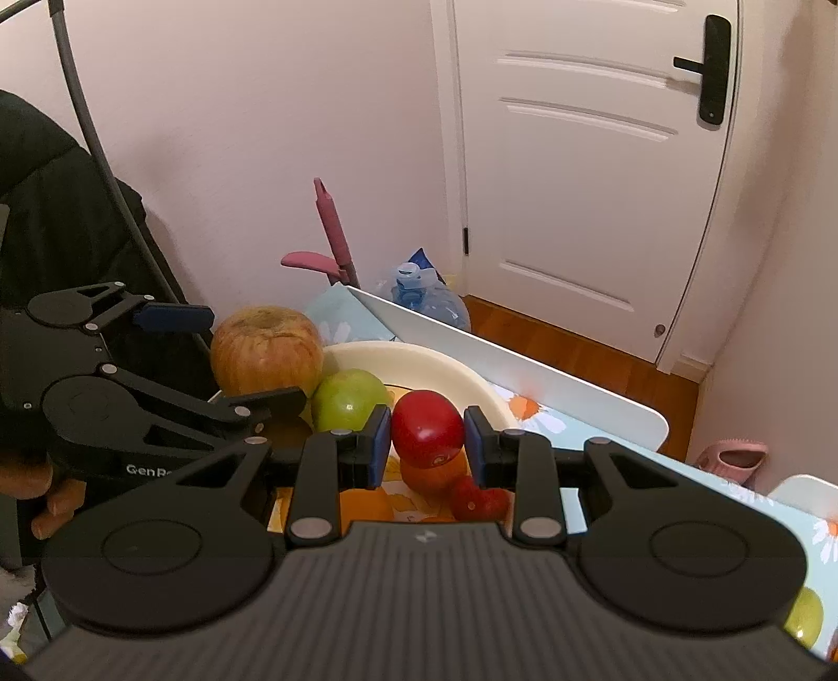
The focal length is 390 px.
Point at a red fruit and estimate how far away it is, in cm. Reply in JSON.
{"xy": [426, 429], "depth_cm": 13.0}
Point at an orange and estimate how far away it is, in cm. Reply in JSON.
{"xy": [434, 481], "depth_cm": 20.1}
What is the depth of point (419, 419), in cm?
13.3
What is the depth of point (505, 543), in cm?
5.3
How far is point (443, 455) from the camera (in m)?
0.131
